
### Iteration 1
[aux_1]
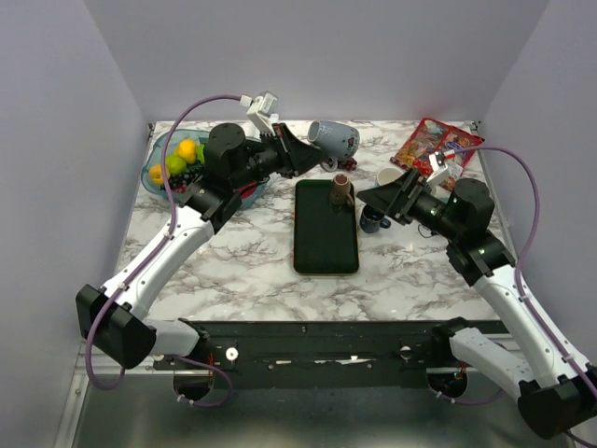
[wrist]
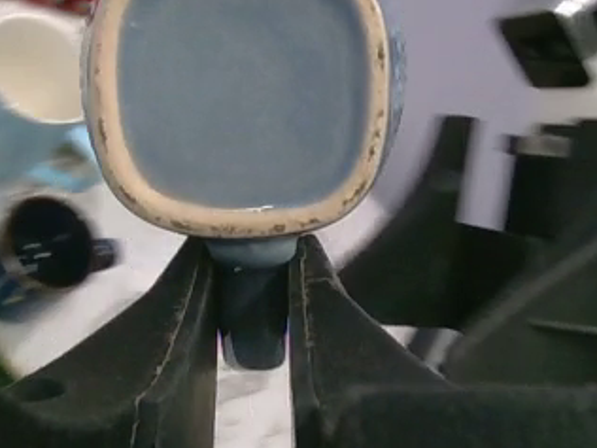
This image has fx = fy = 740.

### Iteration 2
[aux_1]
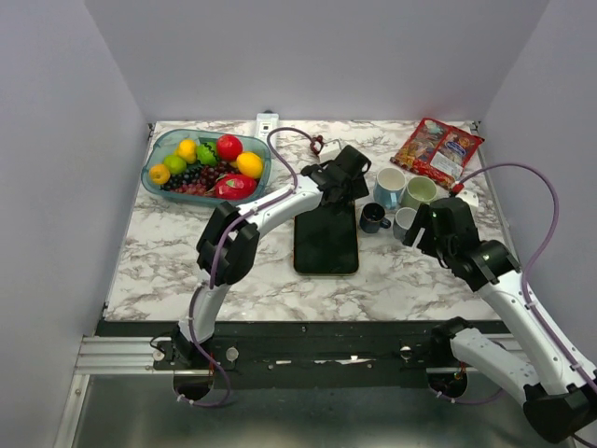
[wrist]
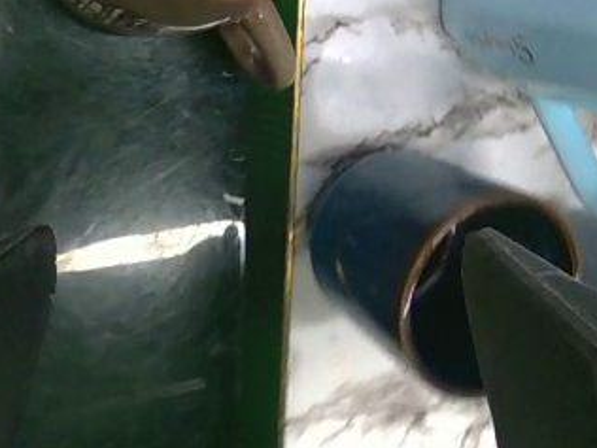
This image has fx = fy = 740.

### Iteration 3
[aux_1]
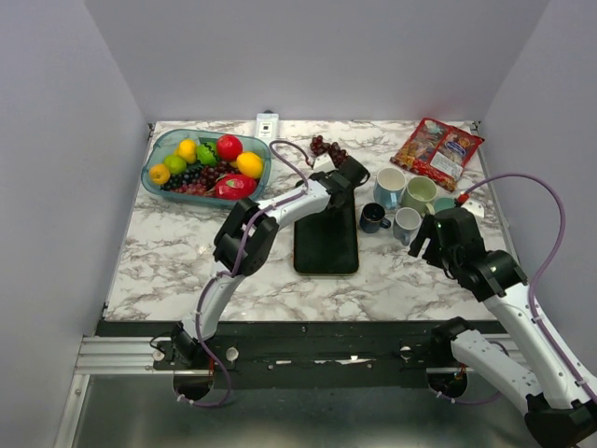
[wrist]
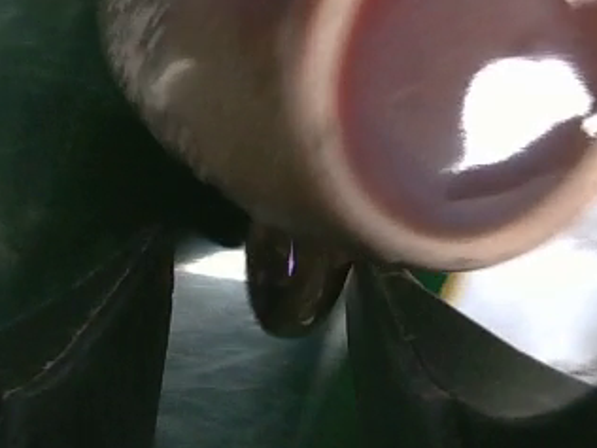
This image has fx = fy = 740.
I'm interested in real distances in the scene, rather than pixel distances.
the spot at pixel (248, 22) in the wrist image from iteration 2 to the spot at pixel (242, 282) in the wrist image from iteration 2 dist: 10.5 cm.
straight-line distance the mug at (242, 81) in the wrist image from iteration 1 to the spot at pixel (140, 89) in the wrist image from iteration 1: 1.4 cm.
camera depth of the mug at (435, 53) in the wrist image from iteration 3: 8.5 cm.
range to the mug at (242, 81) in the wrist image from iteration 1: 10.2 cm.
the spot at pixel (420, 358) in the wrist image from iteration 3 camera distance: 8.5 cm.
